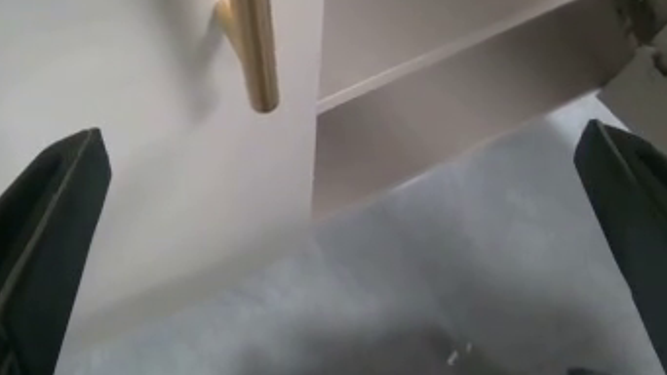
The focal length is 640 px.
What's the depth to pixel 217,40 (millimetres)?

229 mm

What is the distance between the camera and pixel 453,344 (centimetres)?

78.0 cm

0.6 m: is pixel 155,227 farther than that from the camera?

no

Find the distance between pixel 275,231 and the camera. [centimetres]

56.2 cm

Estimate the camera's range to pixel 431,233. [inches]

31.8 in

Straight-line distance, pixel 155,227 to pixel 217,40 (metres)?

0.192 m

